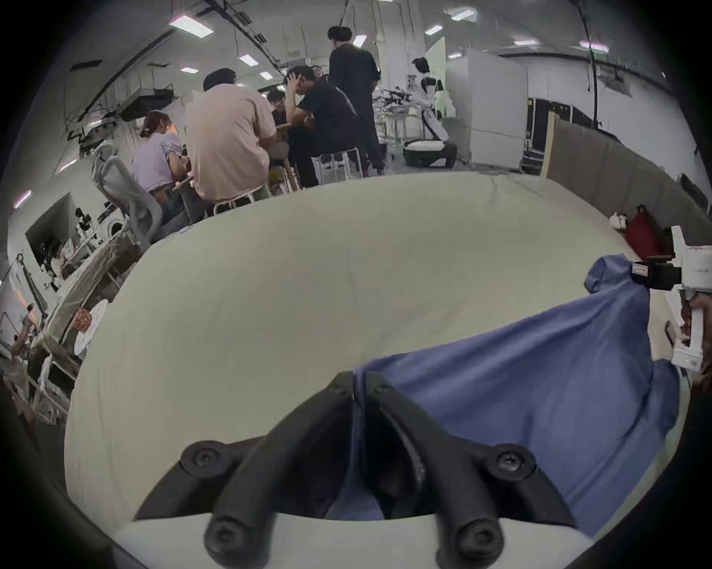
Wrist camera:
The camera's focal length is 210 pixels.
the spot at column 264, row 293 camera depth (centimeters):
32
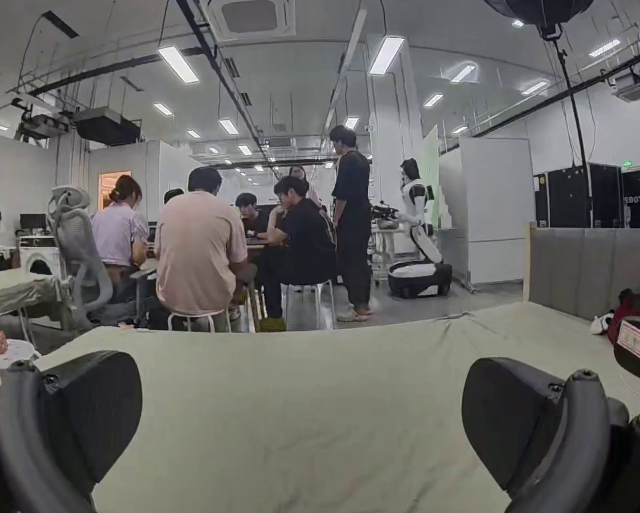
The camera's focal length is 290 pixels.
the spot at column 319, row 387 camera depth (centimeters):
73
